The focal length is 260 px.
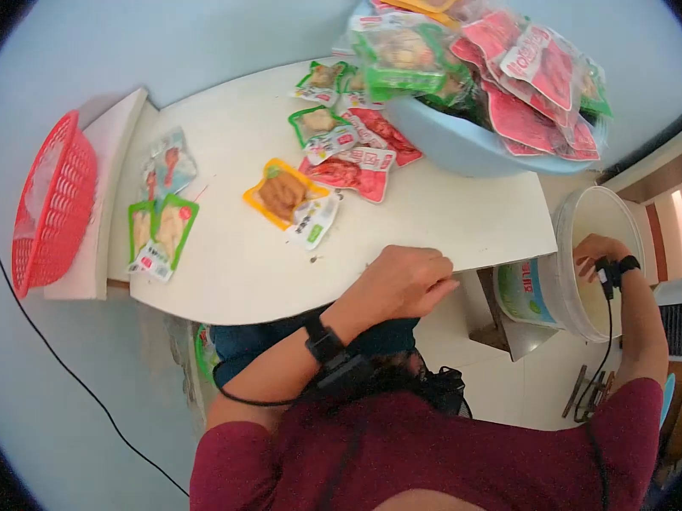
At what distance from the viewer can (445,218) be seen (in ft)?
1.11

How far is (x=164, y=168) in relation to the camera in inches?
14.78

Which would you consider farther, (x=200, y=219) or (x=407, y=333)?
(x=407, y=333)

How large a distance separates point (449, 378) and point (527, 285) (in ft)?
0.81

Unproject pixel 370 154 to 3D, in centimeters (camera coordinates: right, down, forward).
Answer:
(4.1, -14.3, 35.0)

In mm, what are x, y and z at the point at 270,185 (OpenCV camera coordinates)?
(-101, -100, 359)

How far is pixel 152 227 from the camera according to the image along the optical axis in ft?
1.20

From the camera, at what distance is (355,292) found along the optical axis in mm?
309

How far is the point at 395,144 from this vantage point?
1.177 feet

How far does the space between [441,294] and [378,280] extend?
0.08 meters

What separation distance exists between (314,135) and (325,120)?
2.9cm

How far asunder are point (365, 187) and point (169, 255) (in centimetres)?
32.7

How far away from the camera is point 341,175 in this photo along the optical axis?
1.156 ft

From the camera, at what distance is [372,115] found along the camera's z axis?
1.203 feet

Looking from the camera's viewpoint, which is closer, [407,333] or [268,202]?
[268,202]

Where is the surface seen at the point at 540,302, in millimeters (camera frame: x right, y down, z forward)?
(383, 93, 392)

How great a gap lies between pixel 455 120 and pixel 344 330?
24.7cm

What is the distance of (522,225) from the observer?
1.068ft

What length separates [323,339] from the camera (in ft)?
0.94

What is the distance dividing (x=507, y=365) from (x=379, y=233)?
96.5cm
